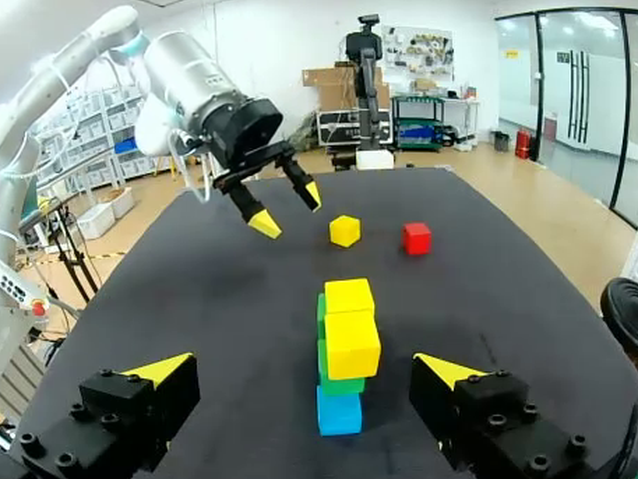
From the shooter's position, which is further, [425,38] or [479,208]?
[425,38]

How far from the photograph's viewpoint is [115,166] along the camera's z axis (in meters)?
3.728

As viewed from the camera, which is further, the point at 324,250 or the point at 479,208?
the point at 479,208

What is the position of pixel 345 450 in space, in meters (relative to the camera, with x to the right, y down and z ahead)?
(0.020, 0.150, 0.172)

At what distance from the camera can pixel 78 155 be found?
3552mm

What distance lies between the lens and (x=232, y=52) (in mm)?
3413

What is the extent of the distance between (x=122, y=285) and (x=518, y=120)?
513.5 centimetres

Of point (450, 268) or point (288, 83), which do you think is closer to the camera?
point (450, 268)

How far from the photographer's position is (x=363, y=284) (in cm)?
20.0

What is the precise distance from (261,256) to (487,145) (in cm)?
482.3

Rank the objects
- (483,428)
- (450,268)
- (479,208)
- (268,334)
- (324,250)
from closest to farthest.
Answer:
1. (483,428)
2. (268,334)
3. (450,268)
4. (324,250)
5. (479,208)

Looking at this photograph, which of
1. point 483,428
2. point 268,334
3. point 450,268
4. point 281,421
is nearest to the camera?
point 483,428

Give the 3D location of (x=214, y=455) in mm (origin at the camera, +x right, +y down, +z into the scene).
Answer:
(-79, 162, 167)

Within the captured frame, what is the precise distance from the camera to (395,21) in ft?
10.891

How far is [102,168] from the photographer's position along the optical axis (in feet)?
12.237

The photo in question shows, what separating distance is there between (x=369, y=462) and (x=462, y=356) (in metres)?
0.129

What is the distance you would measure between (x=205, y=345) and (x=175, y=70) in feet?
1.214

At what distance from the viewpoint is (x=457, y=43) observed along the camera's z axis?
3.457 meters

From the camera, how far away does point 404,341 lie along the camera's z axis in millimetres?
257

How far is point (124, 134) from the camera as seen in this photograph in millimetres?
3606

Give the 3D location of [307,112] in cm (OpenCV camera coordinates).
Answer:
(-15.3, -180.7, 392.5)

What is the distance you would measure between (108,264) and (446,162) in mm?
3619

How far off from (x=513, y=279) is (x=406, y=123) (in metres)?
3.886
